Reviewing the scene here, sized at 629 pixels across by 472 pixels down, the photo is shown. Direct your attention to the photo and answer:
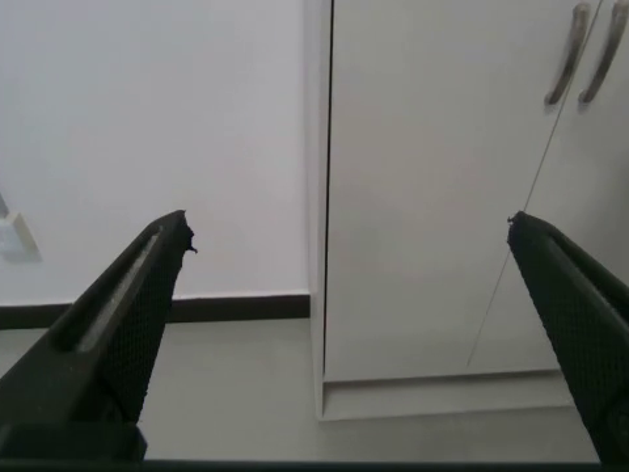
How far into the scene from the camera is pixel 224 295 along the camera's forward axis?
824mm

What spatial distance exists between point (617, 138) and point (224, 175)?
0.520 metres

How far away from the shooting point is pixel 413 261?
50.4 centimetres

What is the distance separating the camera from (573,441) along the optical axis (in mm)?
713

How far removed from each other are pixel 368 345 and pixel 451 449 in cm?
26.8

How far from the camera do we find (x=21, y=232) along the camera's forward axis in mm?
700

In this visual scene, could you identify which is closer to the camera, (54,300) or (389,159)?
(389,159)

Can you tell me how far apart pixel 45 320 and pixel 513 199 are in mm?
842

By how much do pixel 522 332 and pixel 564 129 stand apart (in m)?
0.316

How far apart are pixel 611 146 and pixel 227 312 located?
2.212 feet

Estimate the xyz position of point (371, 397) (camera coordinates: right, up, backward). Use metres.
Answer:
(0.098, -0.283, -0.739)

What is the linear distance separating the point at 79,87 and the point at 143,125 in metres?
0.095

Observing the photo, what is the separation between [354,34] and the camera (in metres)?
0.344

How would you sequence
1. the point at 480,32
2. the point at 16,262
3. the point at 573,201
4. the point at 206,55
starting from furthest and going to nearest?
1. the point at 16,262
2. the point at 206,55
3. the point at 573,201
4. the point at 480,32

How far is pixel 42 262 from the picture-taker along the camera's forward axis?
75.1cm

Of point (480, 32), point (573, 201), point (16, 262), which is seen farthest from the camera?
point (16, 262)

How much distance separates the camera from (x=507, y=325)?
1.964 ft

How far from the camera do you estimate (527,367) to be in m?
0.674

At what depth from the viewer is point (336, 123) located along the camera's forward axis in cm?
38.8

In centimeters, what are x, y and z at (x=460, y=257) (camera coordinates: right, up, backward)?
(17.4, -2.6, -50.8)

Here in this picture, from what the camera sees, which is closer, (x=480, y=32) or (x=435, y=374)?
(x=480, y=32)

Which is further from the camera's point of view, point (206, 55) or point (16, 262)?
point (16, 262)

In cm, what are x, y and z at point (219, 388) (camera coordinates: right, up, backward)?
(-17.2, -27.4, -75.9)
